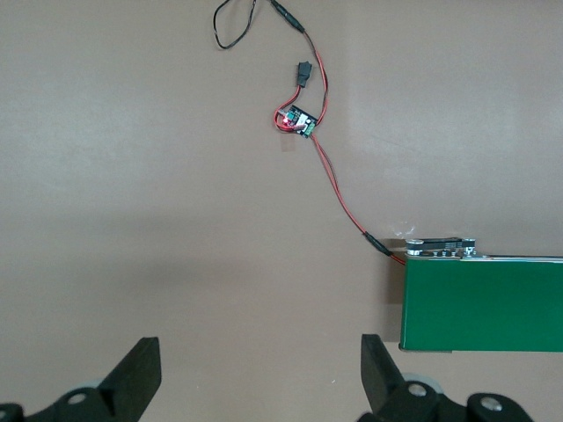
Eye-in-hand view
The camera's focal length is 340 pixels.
the surface at (464,228) camera depth: 0.59 meters
estimated depth of the surface at (372,269): 0.60 meters
3D dist the surface at (464,228) to the surface at (129,395): 0.59 meters
the surface at (527,315) compared to the surface at (129,395), nearer: The surface at (129,395)
the surface at (485,335) depth value: 0.54 meters
distance from camera to the surface at (45,139): 0.57 meters
estimated depth of the surface at (548,58): 0.55 meters
